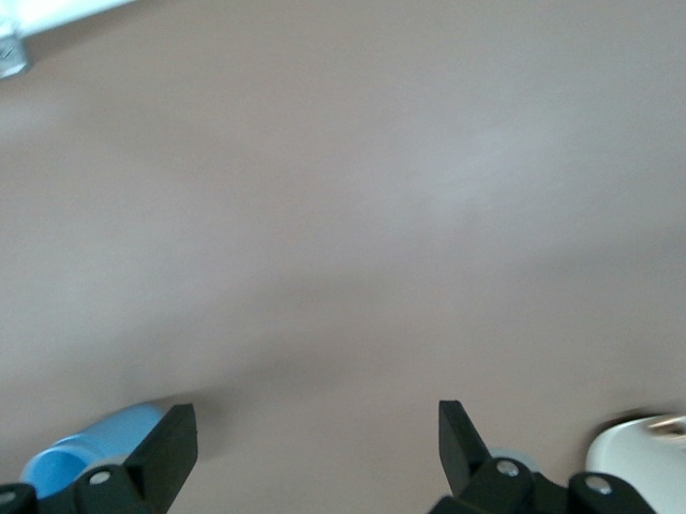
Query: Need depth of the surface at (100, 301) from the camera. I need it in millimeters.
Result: 501 mm.
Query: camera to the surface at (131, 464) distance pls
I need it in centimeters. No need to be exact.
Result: 11 cm.
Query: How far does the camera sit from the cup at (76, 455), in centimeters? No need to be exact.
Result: 41 cm.
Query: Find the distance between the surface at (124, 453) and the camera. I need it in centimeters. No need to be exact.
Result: 41 cm.
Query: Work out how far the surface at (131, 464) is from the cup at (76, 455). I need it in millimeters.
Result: 388 mm.
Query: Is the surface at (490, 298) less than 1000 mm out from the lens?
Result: Yes.
